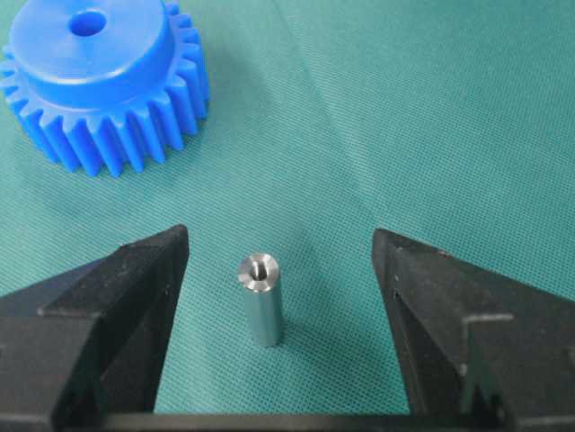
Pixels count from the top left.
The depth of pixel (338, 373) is 19 cm.
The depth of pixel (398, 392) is 19 cm.
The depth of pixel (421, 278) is 12 cm.
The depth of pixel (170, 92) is 22 cm.
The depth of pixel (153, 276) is 12 cm.
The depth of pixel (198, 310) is 21 cm.
